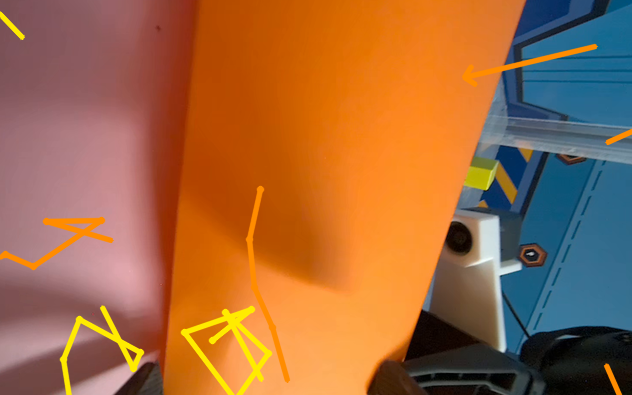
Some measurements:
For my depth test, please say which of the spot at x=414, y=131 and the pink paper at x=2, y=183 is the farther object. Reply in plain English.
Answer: The spot at x=414, y=131 is further away.
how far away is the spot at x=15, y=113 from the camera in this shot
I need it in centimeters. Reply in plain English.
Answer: It's about 5.2 cm away.
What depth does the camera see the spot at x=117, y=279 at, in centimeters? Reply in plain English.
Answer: About 7.7 cm from the camera.
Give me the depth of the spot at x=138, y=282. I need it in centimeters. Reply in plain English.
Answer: About 8.3 cm from the camera.
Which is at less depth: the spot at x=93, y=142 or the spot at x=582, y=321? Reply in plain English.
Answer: Going with the spot at x=93, y=142.
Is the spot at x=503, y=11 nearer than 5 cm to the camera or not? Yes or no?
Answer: No
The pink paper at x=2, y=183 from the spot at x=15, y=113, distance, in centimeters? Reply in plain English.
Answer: They're about 1.4 cm apart.
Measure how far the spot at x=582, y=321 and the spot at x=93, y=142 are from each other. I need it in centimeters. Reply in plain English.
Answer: Straight line: 79.2 cm.
